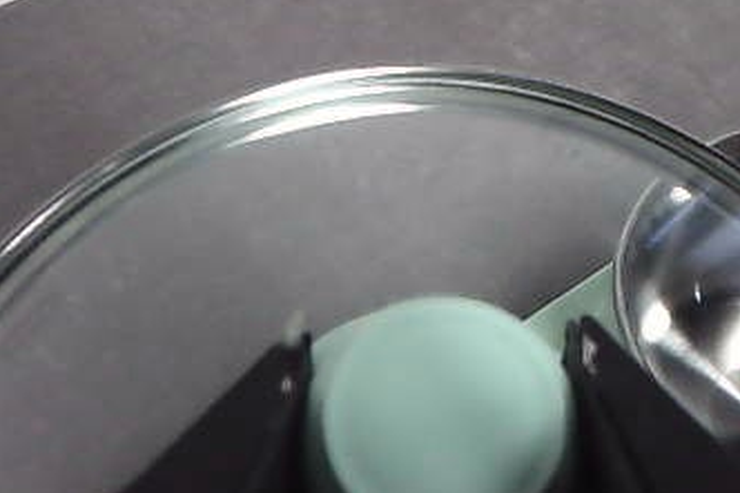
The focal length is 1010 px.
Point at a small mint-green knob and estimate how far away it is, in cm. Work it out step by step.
Position in the image: (440, 402)
Edges: (306, 450), (569, 450)
Span in the image = 569 - 306 = 263 px
Real span: about 2.7 cm
Depth = focal length * real span / span in the image = 1010 * 2.7 / 263 = 10.4 cm
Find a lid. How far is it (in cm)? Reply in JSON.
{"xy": [330, 197], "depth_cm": 17.1}
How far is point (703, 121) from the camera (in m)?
0.58
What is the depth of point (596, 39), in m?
0.62
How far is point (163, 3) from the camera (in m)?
0.63
